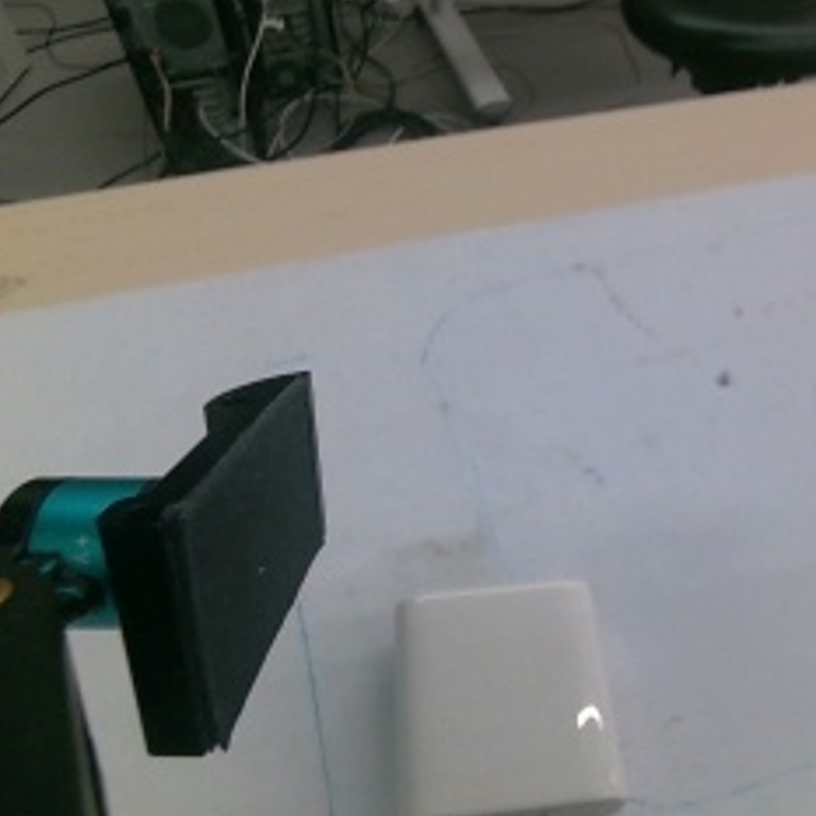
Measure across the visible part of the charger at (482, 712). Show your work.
Physical size ≈ 4.5 cm
Edges: (397, 721), (609, 701)
Size in pixels = √((609 - 397)² + (721 - 701)²) = 213 px
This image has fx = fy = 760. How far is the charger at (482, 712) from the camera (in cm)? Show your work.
Distance from the camera = focal length · physical size / size in pixels = 760 · 4.5 / 213 = 16.1 cm
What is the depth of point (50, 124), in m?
1.522
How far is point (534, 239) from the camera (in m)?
0.289
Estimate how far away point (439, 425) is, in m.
0.236
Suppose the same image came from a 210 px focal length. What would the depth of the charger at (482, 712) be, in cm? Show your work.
Distance from the camera = focal length · physical size / size in pixels = 210 · 4.5 / 213 = 4.4 cm
